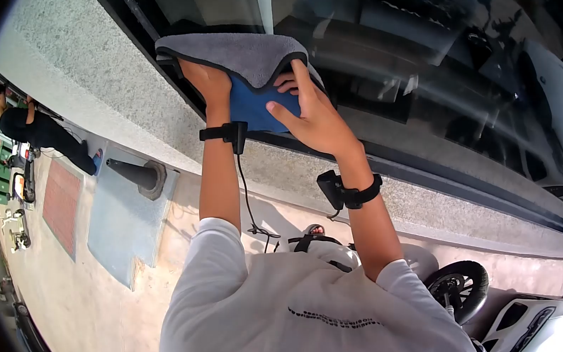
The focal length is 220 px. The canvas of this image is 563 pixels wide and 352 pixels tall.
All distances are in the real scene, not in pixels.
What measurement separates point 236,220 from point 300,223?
42.58 inches

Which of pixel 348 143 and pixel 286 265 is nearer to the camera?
pixel 348 143

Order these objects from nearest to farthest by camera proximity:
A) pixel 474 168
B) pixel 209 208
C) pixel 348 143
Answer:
1. pixel 348 143
2. pixel 209 208
3. pixel 474 168

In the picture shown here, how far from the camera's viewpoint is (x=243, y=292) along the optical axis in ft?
0.870

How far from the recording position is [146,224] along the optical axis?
1532 mm

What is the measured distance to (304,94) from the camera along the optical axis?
0.272 meters

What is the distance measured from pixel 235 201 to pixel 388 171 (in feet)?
1.302

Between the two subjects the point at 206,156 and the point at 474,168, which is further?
the point at 474,168

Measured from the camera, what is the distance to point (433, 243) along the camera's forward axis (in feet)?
4.044

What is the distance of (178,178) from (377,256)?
167.2cm

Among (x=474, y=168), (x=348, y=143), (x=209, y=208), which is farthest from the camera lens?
(x=474, y=168)

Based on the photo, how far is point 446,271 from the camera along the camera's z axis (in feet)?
3.480

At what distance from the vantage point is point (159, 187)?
5.148 feet

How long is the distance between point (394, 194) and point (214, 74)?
52.0 centimetres

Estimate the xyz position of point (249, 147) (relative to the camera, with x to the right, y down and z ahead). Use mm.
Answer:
(-92, -82, 619)

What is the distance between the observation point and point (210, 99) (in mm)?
384

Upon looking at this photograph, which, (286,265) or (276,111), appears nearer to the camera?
(276,111)

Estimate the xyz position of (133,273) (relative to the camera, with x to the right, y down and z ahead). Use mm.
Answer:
(-1375, 887, 1509)

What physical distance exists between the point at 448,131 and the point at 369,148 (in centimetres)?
114.4

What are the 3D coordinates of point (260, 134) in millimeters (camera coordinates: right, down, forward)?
(-57, -110, 571)

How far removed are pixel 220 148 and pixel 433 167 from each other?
0.555 m

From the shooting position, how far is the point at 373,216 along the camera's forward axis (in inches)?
12.60

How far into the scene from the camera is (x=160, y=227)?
5.097 feet
